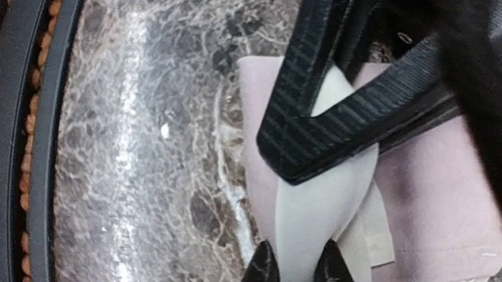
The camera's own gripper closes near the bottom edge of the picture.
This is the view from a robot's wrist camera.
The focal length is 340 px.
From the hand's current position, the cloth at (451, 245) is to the right.
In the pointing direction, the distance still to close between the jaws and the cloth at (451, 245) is 17 millimetres.
